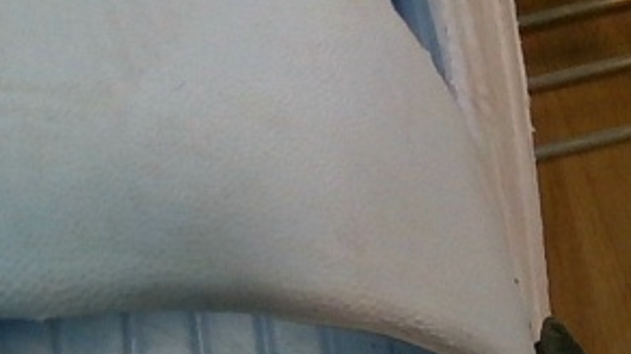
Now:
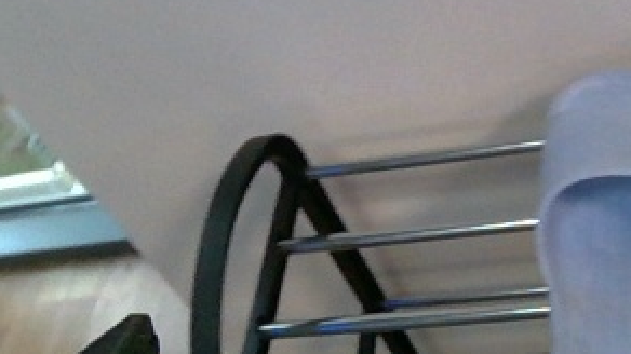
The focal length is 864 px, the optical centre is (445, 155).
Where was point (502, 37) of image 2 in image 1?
out of view
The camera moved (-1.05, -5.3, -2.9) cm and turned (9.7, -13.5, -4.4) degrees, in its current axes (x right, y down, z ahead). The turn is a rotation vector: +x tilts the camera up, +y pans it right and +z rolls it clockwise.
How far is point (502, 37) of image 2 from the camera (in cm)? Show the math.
Same point in image 1: out of view, so can't triangulate
Estimated depth ≈ 47.5 cm
